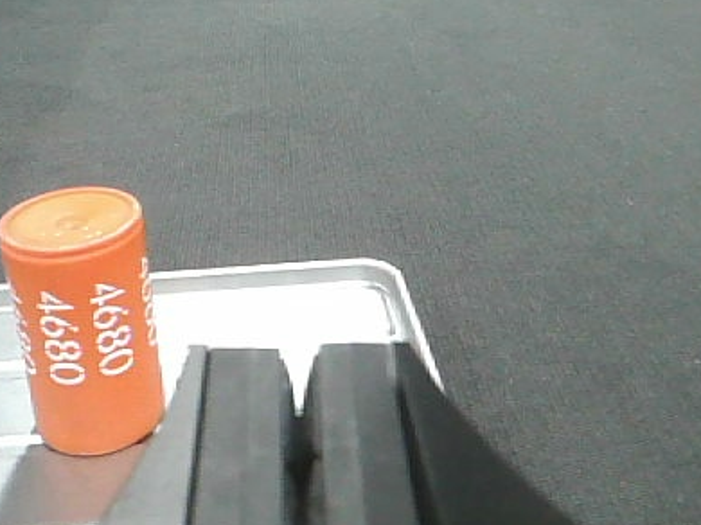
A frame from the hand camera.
Question: How wide does the orange capacitor @ (70, 243) measure, in centimetres?
Answer: That'd be about 4.4 centimetres.

Question: Estimate the physical length of the orange capacitor @ (70, 243) from the picture. (in centimetres)
Answer: I make the orange capacitor @ (70, 243) about 9.2 centimetres.

Question: Compute the depth of the orange capacitor @ (70, 243) in camera coordinates. (in centimetres)
Answer: I'd say 28.3 centimetres.

